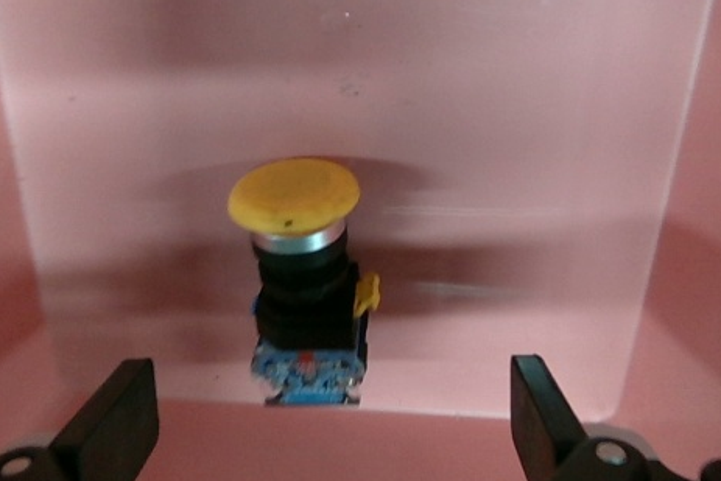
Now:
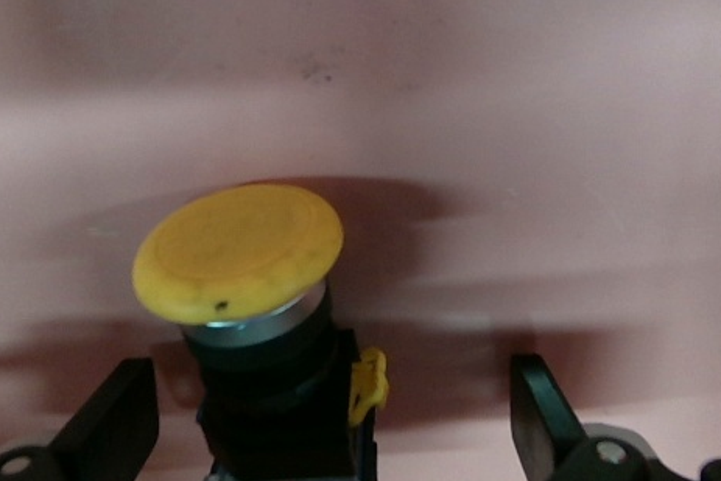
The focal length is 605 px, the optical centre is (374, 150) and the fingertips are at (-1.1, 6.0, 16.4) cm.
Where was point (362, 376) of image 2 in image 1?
[363, 288]
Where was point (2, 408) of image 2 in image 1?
[103, 307]
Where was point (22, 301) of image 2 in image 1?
[128, 230]
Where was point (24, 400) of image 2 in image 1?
[120, 302]
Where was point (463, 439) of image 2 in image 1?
[427, 352]
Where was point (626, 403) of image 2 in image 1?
[542, 316]
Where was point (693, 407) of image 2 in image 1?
[591, 320]
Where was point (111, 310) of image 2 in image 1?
[191, 240]
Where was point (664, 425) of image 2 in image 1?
[569, 334]
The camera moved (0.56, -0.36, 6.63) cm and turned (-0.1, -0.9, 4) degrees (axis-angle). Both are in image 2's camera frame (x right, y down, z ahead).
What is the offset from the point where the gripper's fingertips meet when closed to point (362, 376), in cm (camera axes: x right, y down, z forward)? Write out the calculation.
Same point in image 1: (363, 288)
Lens distortion: small
With the camera's turn undone = (363, 288) rotated by (0.1, 0.9, -4) degrees = (382, 287)
Shift in y = 287 − 376 = -89 px
Pixels from centre = 287 − 150 = 137 px
Depth = (focal length × move down − pixels from centre × move ahead) ÷ shift = (605 × (-0.36) − 137 × 6.63) ÷ (-89) = (-217.8 − 908.31) ÷ (-89) = -1126.11 ÷ (-89) = 12.7 cm
Right of the camera = (x − centre x) × depth ÷ focal length = (362 − 374) × 12.7 ÷ 605 = -0.3 cm
Down from the camera = (y − centre y) × depth ÷ focal length = (376 − 150) × 12.7 ÷ 605 = 4.7 cm
From the fingertips = (right, down, depth) − fingertips = (-0.3, 4.7, 12.7) − (-1.1, 6.0, 16.4) = (0.8, -1.3, -3.7) cm
Between the fingers? maybe
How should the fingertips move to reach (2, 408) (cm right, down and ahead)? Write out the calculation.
Same point in image 1: (103, 307)
Lens distortion: small
With the camera's turn undone = (103, 307) rotated by (0.1, 0.9, -4) degrees = (126, 323)
Shift in x = 126 − 2 = 124 px
Pixels from centre = 126 − 374 = -248 px
Depth = (focal length × move right − pixels from centre × move ahead) ÷ shift = (605 × 0.56 − (-248) × 6.63) ÷ 124 = (338.8 − (-1644.24)) ÷ 124 = 1983.04 ÷ 124 = 16.0 cm
Right of the camera ≈ -10.0 cm
Down from the camera ≈ 6.9 cm
From the fingertips = (right, down, depth) − fingertips = (-10.0, 6.9, 16.0) − (-1.1, 6.0, 16.4) = (-8.9, 0.9, -0.4) cm
Between the fingers? no
